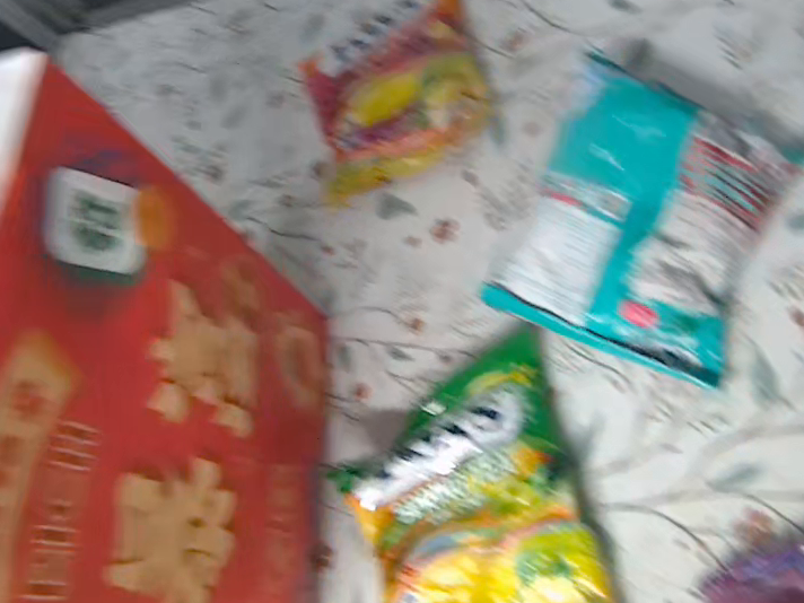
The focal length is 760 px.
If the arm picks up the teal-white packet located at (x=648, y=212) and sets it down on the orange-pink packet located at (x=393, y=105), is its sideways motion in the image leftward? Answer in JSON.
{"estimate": "yes"}
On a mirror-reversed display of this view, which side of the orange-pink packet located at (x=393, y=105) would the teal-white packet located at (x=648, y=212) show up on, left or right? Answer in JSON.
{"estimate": "left"}
